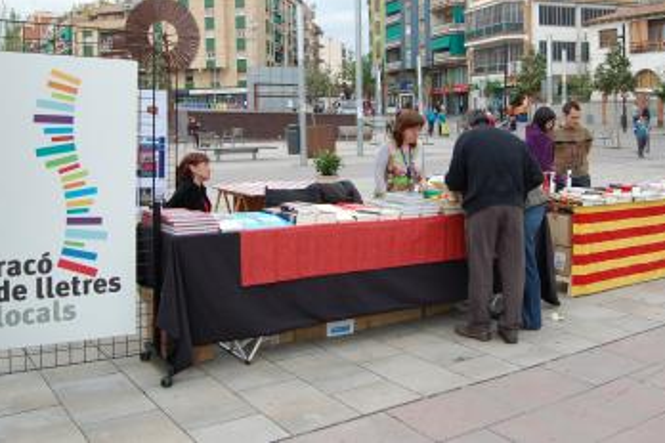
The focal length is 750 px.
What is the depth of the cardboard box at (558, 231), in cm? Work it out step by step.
Edge pixels: (559, 212), (559, 246)
Actual size ≈ 30.6 cm
Apparent size = 246 - 212 = 34 px
Depth = focal length × actual size / apparent size = 750 × 30.6 / 34 = 675.0 cm
